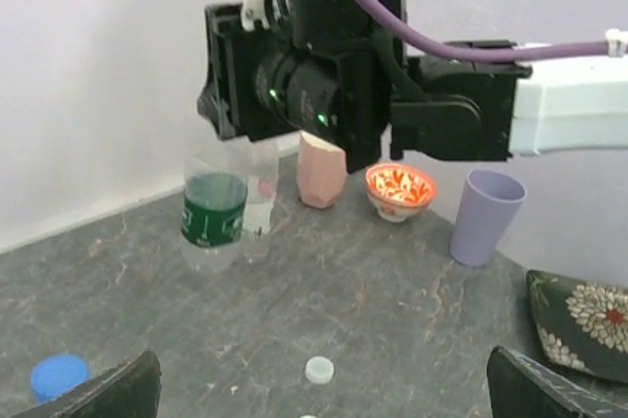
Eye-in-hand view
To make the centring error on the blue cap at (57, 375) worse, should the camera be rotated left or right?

right

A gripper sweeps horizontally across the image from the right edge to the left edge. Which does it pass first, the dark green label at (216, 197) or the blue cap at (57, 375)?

the dark green label

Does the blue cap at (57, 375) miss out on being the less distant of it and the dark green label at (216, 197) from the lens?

no

